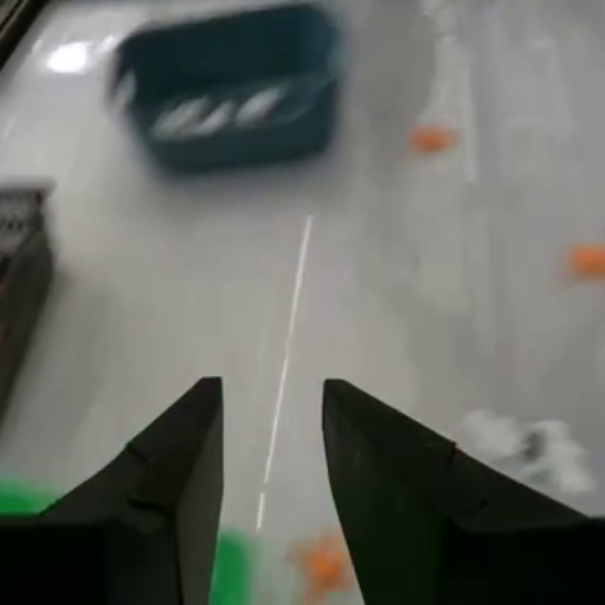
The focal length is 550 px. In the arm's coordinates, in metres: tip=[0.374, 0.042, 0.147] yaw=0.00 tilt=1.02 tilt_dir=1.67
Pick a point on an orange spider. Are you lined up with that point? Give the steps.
Orange spider: at (323, 560)
Where the gripper would land if lowered vertically: (305, 570)
Offset right in the image: about 0.008 m
Offset up in the image: about 0.004 m
Image right, in the arm's axes = (cos(yaw), sin(yaw)) = (cos(0.00), sin(0.00)) = (1.000, 0.000)
Image up, in the arm's axes = (-sin(yaw), cos(yaw)) = (0.000, 1.000)
Move = offset right * image right + offset up * image up = 0.008 * (1.000, 0.000) + 0.004 * (0.000, 1.000) = (0.008, 0.004) m
Goal = tip + move = (0.374, 0.042) + (0.008, 0.004) = (0.382, 0.046) m
Length of the move = sqrt(0.008^2 + 0.004^2) = 0.009 m
Lined up (within 0.02 m)? 0.009 < 0.02, so yes
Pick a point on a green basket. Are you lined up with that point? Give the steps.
Green basket: at (2, 496)
Where the gripper would land if lowered vertically: (305, 570)
Offset right in the image: about -0.110 m
Offset up in the image: about 0.018 m
Image right, in the arm's axes = (cos(yaw), sin(yaw)) = (cos(0.00), sin(0.00)) = (1.000, 0.000)
Image up, in the arm's axes = (-sin(yaw), cos(yaw)) = (0.000, 1.000)
Move = offset right * image right + offset up * image up = -0.110 * (1.000, 0.000) + 0.018 * (0.000, 1.000) = (-0.110, 0.018) m
Goal = tip + move = (0.374, 0.042) + (-0.110, 0.018) = (0.264, 0.060) m
Length of the move = sqrt((-0.110)^2 + 0.018^2) = 0.111 m
Lined up (within 0.02 m)? 0.111 >= 0.02, so no
